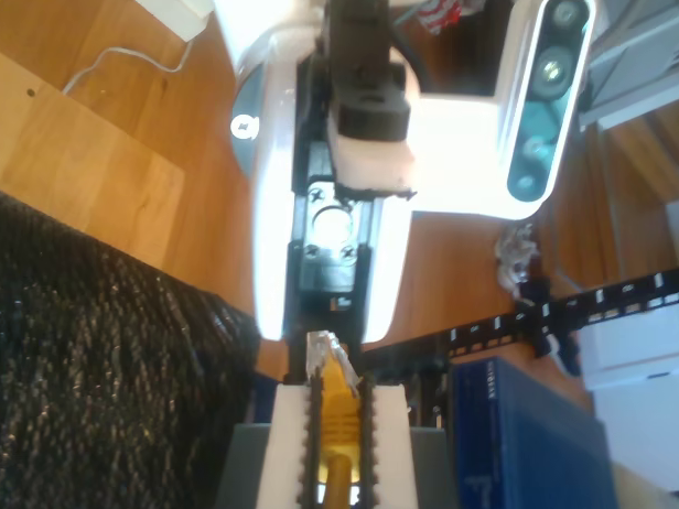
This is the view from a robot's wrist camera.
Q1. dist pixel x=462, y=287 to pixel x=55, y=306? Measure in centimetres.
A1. About 221.5 cm, straight-line.

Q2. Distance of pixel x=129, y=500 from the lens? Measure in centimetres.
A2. I'd estimate 51.9 cm.

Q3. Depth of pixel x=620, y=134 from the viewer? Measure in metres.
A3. I'd say 3.580 m.

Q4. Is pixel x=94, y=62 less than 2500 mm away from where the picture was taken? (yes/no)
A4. yes

